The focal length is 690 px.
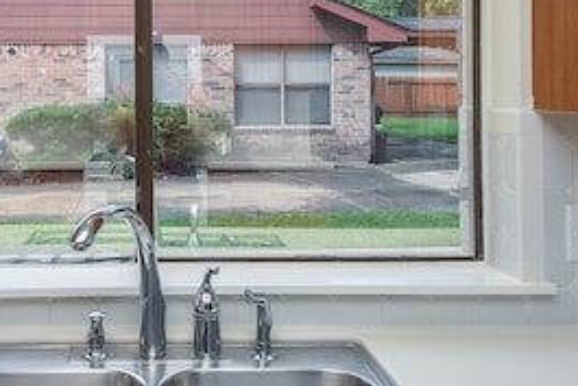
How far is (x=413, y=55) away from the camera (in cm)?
170

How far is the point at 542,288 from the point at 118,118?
0.98 metres

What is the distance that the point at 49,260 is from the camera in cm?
161

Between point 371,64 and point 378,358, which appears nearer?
point 378,358

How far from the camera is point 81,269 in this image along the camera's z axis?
159 cm

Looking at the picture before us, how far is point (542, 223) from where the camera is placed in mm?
1584

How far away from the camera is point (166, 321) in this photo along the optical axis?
1.46m

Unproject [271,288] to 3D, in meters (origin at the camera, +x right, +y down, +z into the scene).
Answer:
(-0.04, 0.19, 1.50)

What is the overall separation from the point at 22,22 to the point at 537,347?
1.30m

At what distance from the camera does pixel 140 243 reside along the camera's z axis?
54.0 inches

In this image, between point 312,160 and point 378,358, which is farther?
point 312,160

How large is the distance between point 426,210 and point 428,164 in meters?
0.11

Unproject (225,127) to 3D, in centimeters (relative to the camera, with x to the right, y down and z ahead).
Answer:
(-15, -16, 166)

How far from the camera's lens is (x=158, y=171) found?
163cm

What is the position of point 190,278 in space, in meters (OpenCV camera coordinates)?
(-0.22, 0.18, 1.55)

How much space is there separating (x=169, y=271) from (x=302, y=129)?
1.52 feet

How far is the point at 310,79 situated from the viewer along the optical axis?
1.67 metres

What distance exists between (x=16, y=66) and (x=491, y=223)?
1165 mm

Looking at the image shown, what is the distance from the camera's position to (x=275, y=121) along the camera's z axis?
5.48 ft

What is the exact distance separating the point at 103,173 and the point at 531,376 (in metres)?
0.96
